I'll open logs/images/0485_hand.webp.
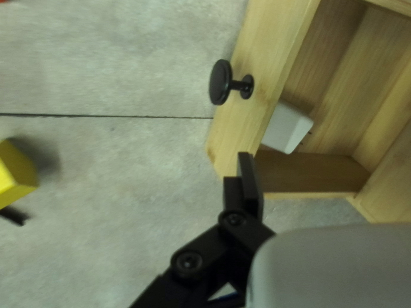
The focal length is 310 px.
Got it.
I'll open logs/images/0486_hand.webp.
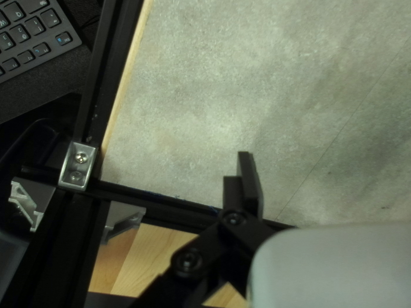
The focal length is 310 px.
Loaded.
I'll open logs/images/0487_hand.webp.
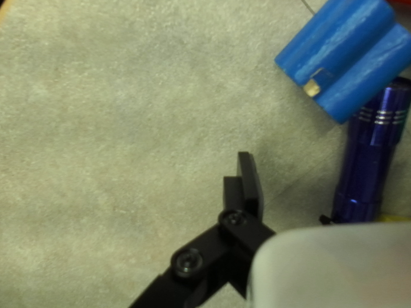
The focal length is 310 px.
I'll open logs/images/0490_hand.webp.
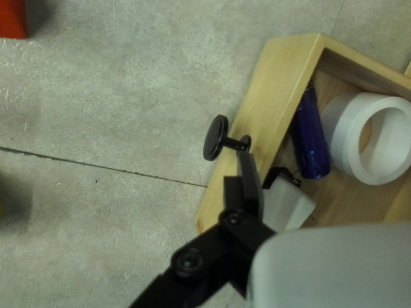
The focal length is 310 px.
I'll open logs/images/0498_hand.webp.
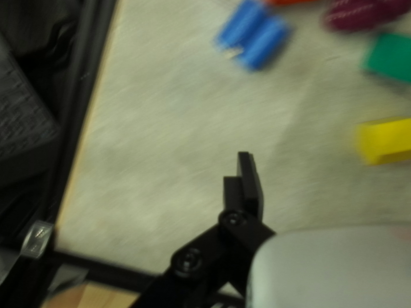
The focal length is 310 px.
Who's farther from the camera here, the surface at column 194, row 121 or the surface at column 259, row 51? surface at column 194, row 121
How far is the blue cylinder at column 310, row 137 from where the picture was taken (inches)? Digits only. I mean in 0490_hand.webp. 8.7
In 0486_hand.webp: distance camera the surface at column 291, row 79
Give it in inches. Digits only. 8.6
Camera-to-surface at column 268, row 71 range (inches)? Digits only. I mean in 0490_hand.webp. 7.8
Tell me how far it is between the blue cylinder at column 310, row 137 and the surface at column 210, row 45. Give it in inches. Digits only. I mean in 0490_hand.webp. 3.8
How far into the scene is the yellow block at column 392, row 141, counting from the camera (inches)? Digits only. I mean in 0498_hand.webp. 10.2
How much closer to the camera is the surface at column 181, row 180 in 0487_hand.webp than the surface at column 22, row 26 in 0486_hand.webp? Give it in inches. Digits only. 5.6
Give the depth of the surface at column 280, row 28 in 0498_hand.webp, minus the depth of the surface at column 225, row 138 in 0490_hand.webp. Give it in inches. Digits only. 1.2
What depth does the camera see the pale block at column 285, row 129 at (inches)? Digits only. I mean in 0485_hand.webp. 10.6
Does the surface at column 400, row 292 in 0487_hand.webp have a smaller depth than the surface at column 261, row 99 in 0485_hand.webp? Yes.
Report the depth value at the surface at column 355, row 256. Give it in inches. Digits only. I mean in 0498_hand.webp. 2.8
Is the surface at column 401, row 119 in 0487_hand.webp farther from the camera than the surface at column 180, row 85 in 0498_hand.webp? No.
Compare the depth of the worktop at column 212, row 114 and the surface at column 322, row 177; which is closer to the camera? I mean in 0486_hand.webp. worktop at column 212, row 114
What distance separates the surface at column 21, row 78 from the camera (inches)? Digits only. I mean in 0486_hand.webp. 14.3
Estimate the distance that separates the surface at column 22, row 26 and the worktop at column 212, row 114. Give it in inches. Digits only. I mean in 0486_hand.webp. 9.6
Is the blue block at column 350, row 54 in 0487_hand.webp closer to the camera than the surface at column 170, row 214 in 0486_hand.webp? Yes.
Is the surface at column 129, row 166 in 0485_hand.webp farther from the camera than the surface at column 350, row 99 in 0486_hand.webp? Yes.
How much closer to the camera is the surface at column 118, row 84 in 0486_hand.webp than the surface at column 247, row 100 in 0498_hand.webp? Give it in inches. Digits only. 2.4
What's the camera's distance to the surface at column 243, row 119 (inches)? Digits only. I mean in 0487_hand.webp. 6.5
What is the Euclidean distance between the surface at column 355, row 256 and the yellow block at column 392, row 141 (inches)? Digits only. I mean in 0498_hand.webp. 8.9
